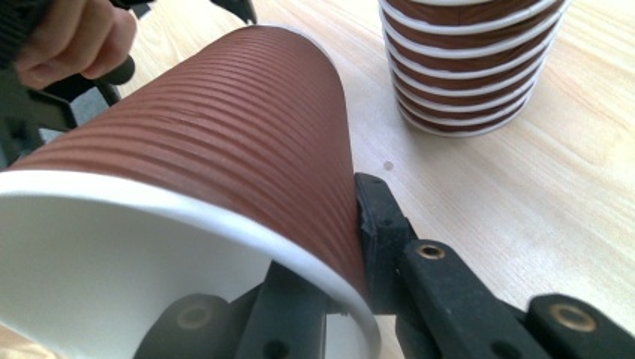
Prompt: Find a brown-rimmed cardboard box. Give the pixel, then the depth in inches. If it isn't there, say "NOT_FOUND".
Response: NOT_FOUND

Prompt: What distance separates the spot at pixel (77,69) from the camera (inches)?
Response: I'd say 6.3 in.

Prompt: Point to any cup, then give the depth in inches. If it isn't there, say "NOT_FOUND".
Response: (225,127), 2.7 in

